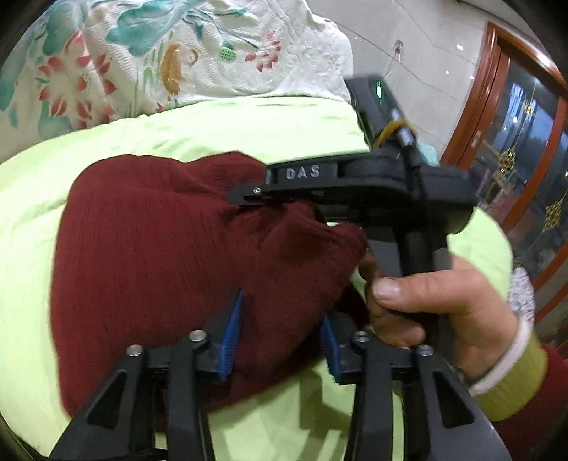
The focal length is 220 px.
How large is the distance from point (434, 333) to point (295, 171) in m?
0.12

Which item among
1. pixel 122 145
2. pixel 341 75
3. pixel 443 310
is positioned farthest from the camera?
pixel 341 75

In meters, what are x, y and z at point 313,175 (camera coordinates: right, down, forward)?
(0.016, -0.031, 0.102)

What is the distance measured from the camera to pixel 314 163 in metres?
0.10

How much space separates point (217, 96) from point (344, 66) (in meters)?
0.48

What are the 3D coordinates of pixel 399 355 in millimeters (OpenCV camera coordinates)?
(46, 45, 67)

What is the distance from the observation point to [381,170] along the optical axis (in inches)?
3.39

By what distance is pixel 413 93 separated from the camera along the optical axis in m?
1.04

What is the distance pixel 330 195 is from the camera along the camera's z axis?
104 millimetres

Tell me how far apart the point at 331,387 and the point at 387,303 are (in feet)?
0.31

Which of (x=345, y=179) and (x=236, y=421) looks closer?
(x=345, y=179)

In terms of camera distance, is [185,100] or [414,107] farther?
[414,107]

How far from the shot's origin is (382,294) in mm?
100

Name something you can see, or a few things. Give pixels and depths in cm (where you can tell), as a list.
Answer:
- wooden-framed glass door [515,149]
- dark red knitted garment [152,255]
- lime-green sheet [220,123]: 35.3 cm

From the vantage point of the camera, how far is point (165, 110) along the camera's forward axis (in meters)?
0.36

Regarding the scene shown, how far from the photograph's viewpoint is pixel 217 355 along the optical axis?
0.229 ft

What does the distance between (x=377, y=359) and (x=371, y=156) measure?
0.275 ft

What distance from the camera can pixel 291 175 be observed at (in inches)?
4.30
